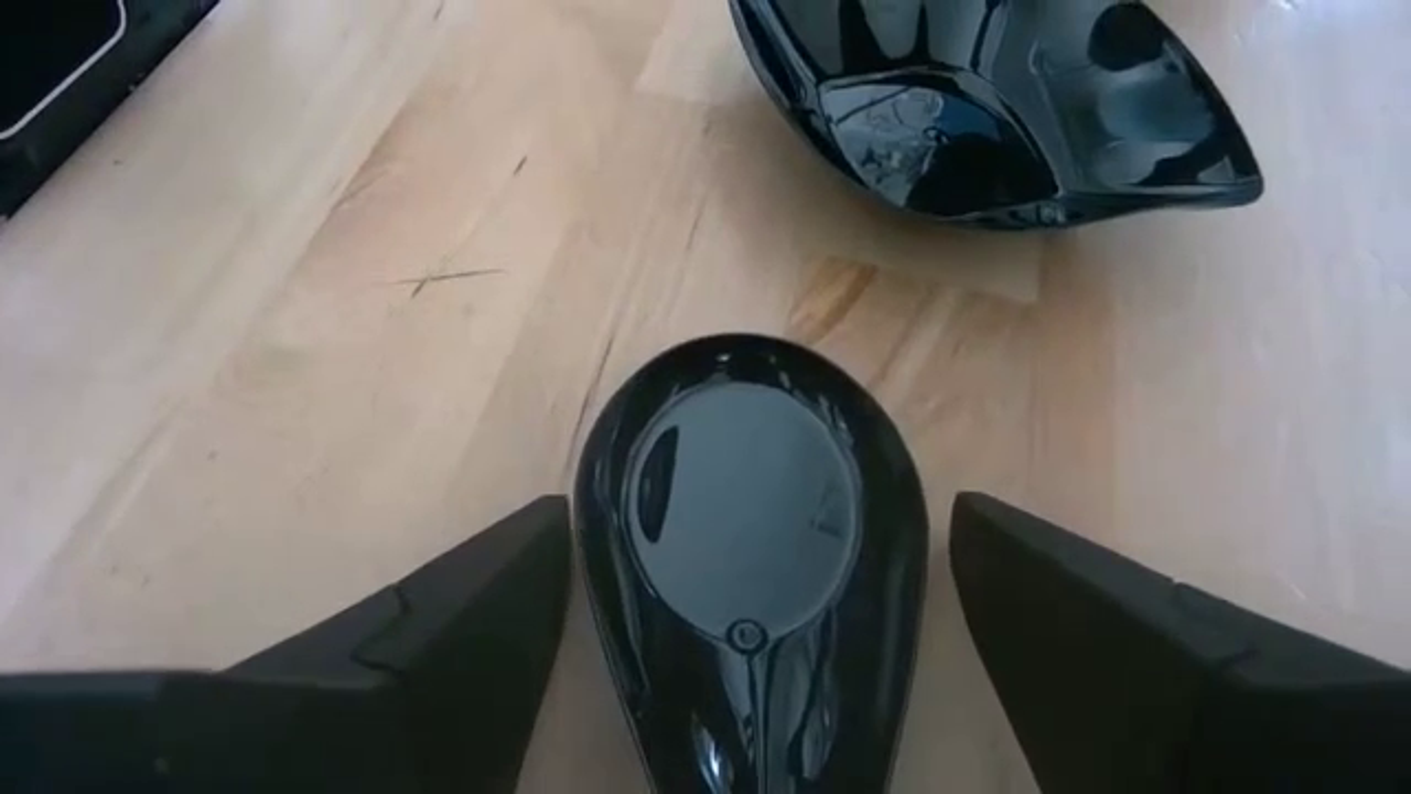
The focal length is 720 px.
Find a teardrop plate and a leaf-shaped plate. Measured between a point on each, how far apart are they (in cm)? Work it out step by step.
Teardrop plate: pixel (750, 530), depth ~ 9.7 cm
Leaf-shaped plate: pixel (995, 100), depth ~ 13.5 cm
Offset in the image plane ~ 9.0 cm
Depth offset = 13.5 - 9.7 = 3.8 cm
Straight-line distance = sqrt(offset in the image plane**2 + depth offset**2) = sqrt(9.0**2 + 3.8**2) = 9.8 cm
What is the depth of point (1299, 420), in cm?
12.7
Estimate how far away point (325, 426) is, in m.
0.117
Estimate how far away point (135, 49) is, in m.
0.151
